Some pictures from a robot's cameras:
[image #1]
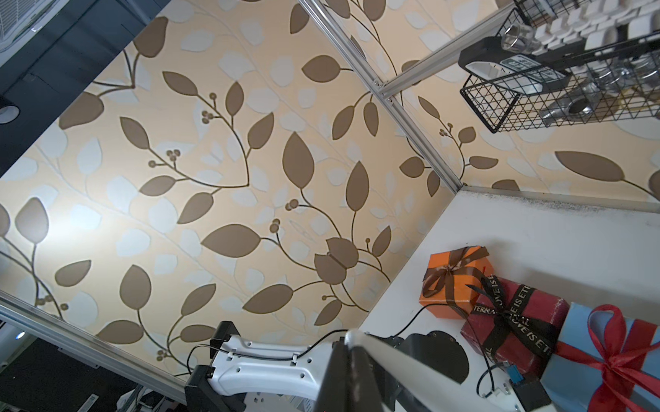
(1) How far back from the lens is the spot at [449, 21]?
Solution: Approximately 49.1 cm.
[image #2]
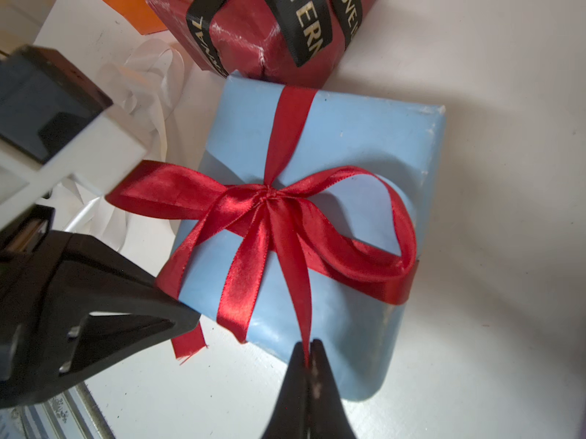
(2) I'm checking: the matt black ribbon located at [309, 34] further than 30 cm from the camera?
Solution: No.
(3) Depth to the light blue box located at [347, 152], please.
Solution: Approximately 12.7 cm.
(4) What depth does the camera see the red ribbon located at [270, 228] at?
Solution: Approximately 13.3 cm.
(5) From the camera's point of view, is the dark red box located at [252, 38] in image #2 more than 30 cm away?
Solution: No.
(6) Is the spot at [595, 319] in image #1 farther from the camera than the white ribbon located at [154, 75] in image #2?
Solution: Yes.
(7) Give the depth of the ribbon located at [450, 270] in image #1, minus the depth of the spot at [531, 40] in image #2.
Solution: 42.8 cm.
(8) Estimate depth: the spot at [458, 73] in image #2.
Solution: Approximately 17.9 cm.
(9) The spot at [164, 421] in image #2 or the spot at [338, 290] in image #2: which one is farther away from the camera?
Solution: The spot at [164, 421] in image #2.
